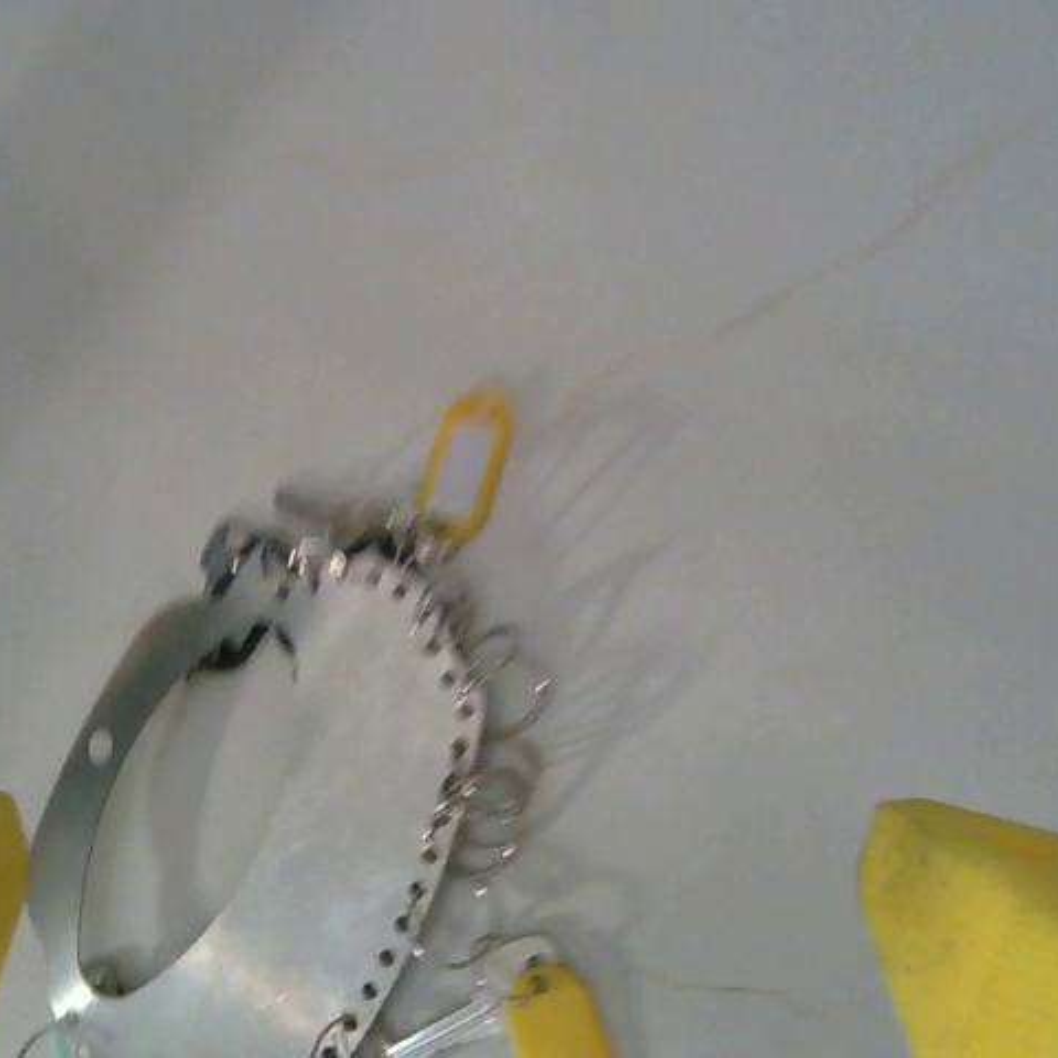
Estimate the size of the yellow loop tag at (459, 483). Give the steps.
True size ≈ 4.9 cm
Endpoints: (443, 539), (488, 389)
Apparent size = √((488 - 443)² + (539 - 389)²) = 157 px
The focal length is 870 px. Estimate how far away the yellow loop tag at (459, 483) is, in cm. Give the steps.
Distance = focal length × true size / apparent size = 870 × 4.9 / 157 = 27.2 cm
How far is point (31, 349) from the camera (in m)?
0.341
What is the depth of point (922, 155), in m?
0.244
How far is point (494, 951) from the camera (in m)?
0.223
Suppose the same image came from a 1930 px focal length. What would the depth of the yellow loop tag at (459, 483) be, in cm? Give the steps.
Distance = focal length × true size / apparent size = 1930 × 4.9 / 157 = 60.2 cm
